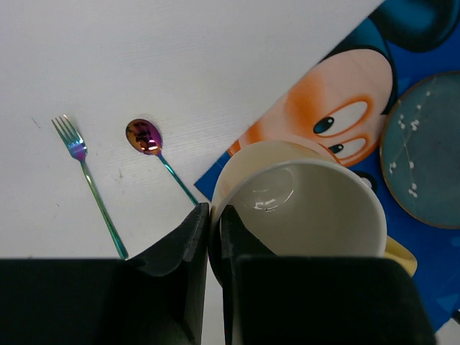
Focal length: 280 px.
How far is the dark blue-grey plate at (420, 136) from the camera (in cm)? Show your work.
Real span ≈ 18.5 cm
Opposite edges: (420, 82), (420, 220)
Span in pixels = 220 − 82 = 138 px
Depth = focal length × real span / span in pixels = 280 × 18.5 / 138 = 37.5 cm
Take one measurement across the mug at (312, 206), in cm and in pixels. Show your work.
Real span ≈ 7.5 cm
Opposite edges: (211, 204), (382, 208)
Span in pixels = √((382 − 211)² + (208 − 204)²) = 171 px
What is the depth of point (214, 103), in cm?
38.4
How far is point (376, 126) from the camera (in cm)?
39.1
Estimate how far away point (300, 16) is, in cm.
38.1
